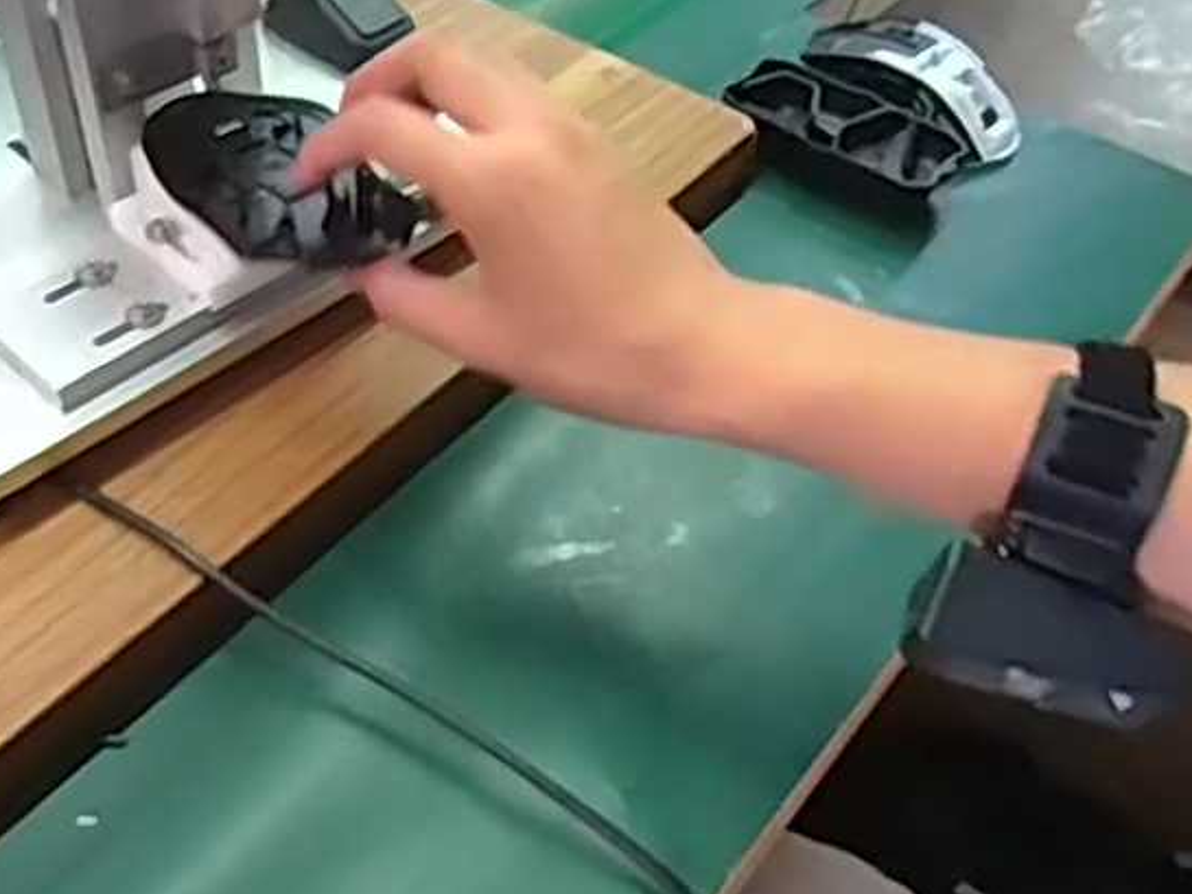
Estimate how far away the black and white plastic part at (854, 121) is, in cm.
65.4
